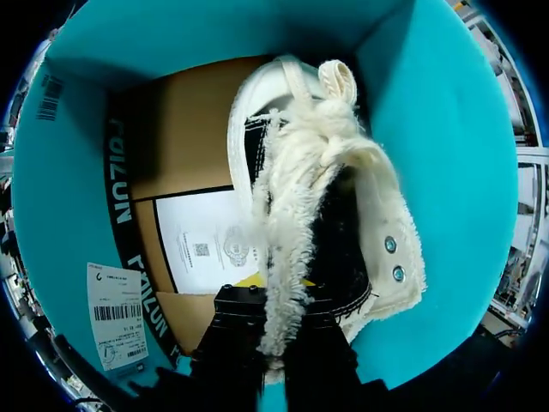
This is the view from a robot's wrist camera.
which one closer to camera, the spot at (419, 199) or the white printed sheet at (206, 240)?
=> The spot at (419, 199)
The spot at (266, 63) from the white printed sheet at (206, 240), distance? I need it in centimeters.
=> Roughly 19.2 centimeters
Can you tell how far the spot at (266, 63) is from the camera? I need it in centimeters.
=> Roughly 14.5 centimeters
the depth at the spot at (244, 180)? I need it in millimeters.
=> Roughly 108 millimeters
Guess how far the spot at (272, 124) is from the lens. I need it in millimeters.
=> Roughly 99 millimeters
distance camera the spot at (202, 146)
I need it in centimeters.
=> Roughly 15.6 centimeters
